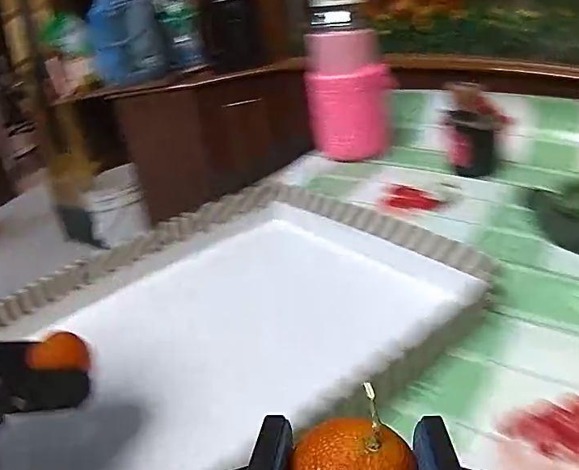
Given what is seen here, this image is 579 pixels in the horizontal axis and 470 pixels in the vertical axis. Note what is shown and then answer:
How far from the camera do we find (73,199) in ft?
6.921

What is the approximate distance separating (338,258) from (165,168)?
1.392 m

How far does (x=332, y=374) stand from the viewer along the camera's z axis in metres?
0.263

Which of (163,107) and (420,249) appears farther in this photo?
(163,107)

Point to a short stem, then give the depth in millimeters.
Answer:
[374,435], 103 millimeters

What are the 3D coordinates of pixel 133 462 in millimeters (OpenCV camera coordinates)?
(-83, 114, 229)

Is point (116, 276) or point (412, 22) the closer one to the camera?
point (116, 276)

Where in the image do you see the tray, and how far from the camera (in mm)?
(259,299), 339 mm

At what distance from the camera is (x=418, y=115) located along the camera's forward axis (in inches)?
23.54

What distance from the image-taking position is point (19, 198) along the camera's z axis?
3282 mm

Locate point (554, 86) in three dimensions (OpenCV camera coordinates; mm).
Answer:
(602, -368, 1014)

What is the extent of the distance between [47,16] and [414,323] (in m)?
2.042

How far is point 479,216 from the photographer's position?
15.74 inches

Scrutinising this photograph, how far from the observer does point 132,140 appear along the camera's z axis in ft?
5.476

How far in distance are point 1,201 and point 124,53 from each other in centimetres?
241.9

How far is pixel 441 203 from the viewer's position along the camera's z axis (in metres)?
0.431

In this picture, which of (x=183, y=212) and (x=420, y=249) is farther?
(x=183, y=212)

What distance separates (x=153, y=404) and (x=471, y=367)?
0.180 m

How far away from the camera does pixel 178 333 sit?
1.048ft
